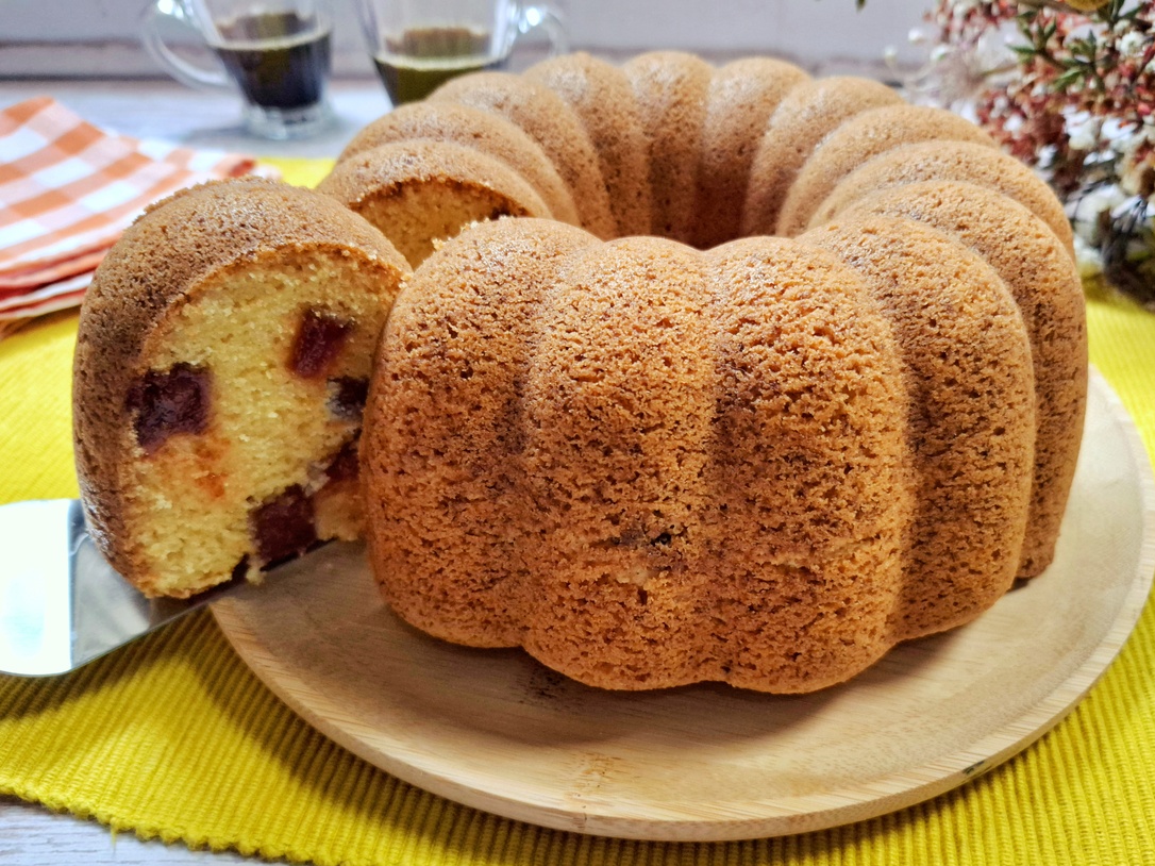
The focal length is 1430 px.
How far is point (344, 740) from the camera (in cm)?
33.4
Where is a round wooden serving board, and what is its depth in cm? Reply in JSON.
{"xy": [713, 723], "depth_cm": 34.3}
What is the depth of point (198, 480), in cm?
35.1
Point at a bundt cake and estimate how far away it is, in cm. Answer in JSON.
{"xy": [697, 366], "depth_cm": 32.1}
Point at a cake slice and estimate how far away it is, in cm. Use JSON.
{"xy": [226, 383], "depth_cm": 34.2}
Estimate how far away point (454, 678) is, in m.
0.353
